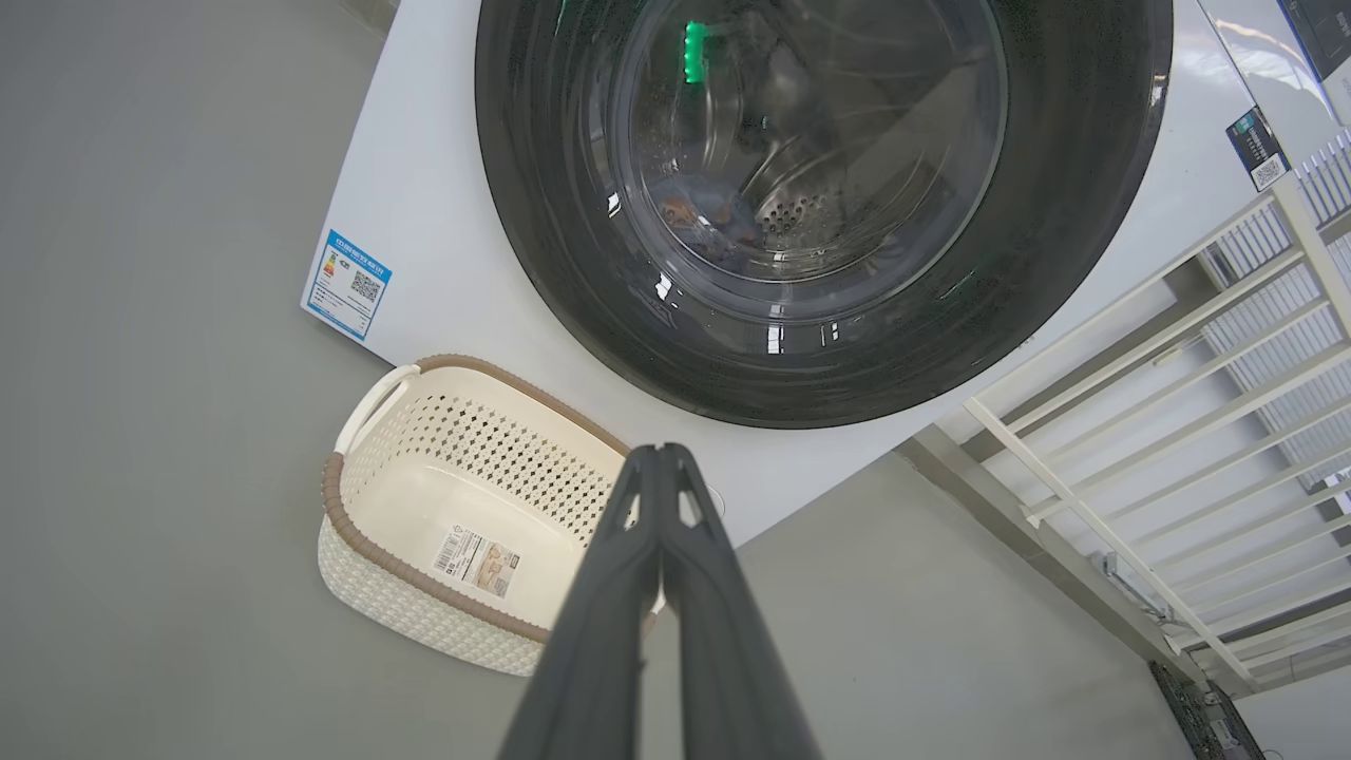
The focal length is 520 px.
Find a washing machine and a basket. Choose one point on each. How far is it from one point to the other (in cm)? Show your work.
Washing machine: pixel (753, 212), depth ≈ 46.6 cm
Basket: pixel (471, 471), depth ≈ 55.6 cm
Difference in the image plane ≈ 38.5 cm
Depth difference = 55.6 - 46.6 = 9.0 cm
Distance = √(difference in the image plane² + depth difference²) = √(38.5² + 9.0²) = 39.5 cm
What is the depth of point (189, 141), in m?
0.596
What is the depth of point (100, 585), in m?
0.326
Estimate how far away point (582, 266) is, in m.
0.435
